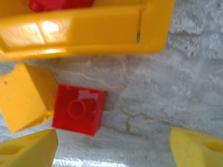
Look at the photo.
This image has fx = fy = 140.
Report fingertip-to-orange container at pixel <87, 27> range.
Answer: around 2.8 inches
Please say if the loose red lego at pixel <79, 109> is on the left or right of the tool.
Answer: left
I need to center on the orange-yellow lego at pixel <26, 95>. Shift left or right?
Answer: left
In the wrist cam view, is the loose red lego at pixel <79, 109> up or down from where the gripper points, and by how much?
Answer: up 0.5 inches
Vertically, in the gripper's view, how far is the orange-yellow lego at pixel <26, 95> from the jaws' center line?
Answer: up 1.0 inches
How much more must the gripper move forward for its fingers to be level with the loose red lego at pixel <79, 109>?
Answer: around 0.6 inches
